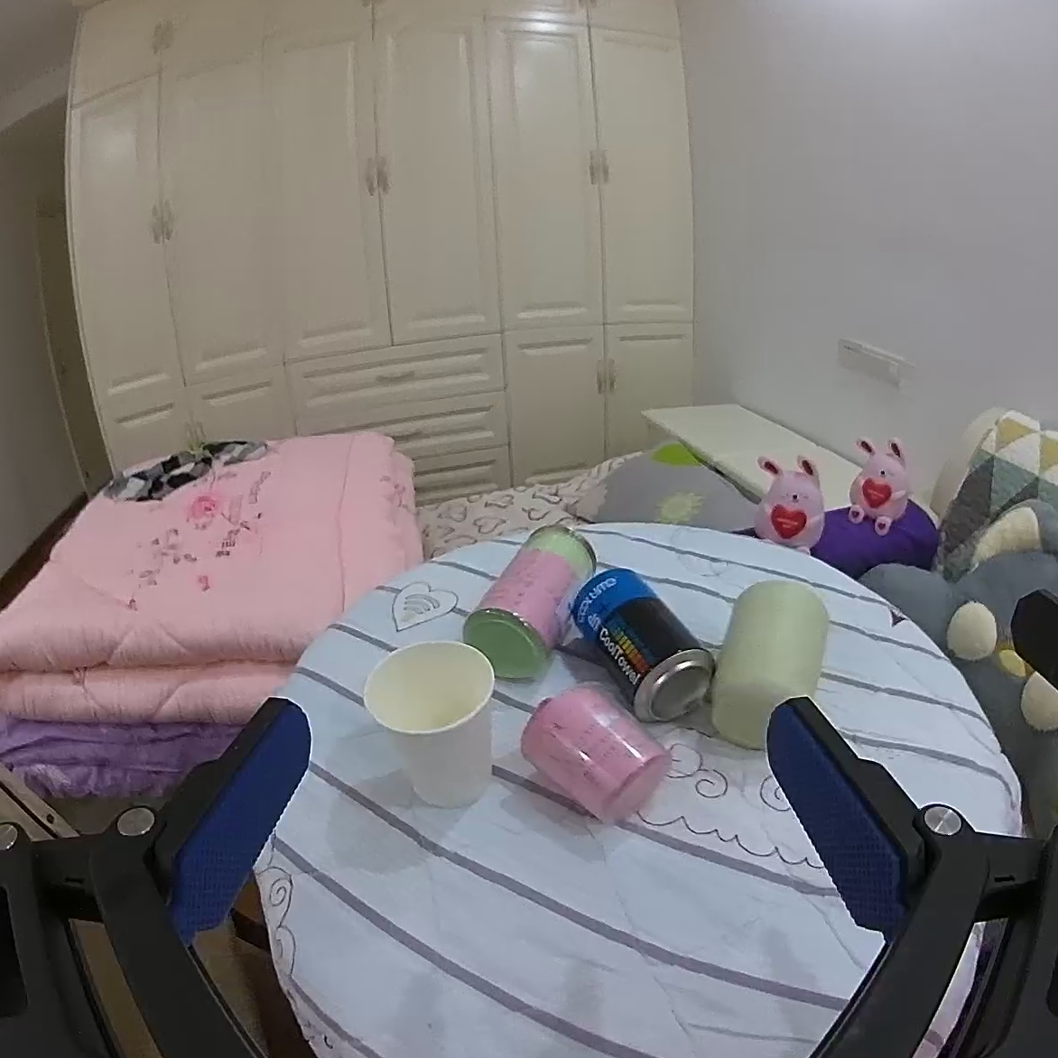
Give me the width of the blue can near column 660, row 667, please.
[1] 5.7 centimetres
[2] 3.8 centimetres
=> [1]
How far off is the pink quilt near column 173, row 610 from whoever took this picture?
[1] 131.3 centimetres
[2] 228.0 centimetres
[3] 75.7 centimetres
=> [3]
